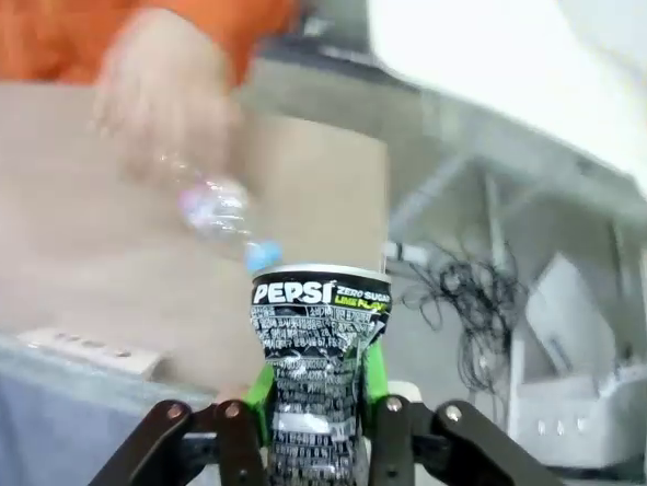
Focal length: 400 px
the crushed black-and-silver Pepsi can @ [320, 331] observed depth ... 12 cm.
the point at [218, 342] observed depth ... 34 cm.
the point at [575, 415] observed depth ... 103 cm.
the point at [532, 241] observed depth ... 167 cm.
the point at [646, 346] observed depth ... 169 cm.
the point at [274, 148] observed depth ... 43 cm.
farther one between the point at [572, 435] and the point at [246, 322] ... The point at [572, 435].
